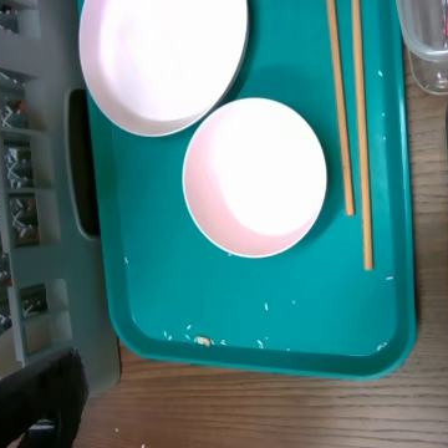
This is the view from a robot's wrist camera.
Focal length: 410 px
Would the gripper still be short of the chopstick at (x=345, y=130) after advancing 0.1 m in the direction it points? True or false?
true
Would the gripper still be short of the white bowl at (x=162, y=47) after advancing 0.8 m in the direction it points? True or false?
false
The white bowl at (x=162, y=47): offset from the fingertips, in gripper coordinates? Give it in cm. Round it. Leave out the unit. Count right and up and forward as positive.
(-11, 6, 34)
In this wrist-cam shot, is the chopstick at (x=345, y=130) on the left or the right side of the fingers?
right
